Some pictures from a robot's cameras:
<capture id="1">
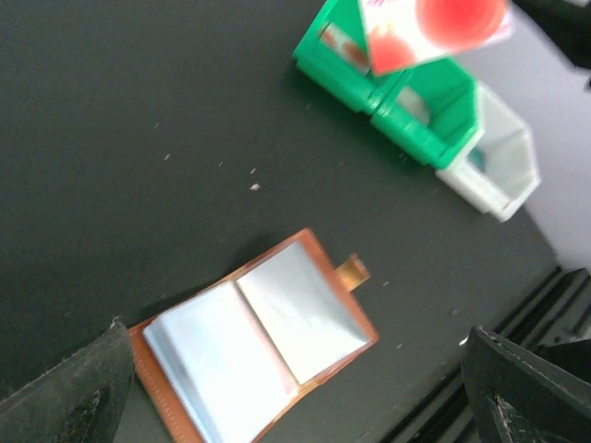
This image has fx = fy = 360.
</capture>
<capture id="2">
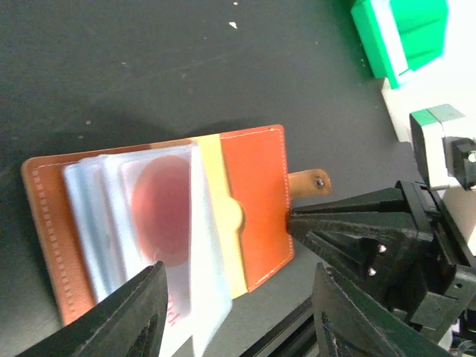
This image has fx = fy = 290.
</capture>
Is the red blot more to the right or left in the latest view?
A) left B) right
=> A)
